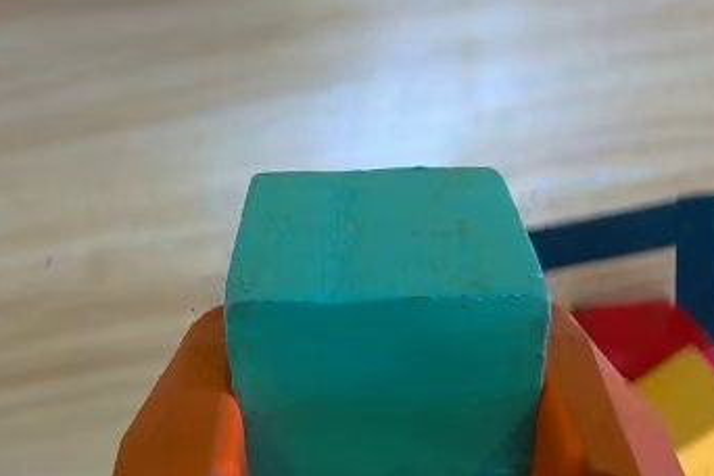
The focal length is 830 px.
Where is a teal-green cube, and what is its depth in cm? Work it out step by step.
Pixel: (391, 297)
Edges: (228, 348), (545, 348)
Size in pixels = 545 - 228 = 317 px
Actual size ≈ 4.2 cm
Distance = focal length · actual size / size in pixels = 830 · 4.2 / 317 = 11.0 cm
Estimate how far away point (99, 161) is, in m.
0.283
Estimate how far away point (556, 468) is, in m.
0.109
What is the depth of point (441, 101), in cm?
28.1
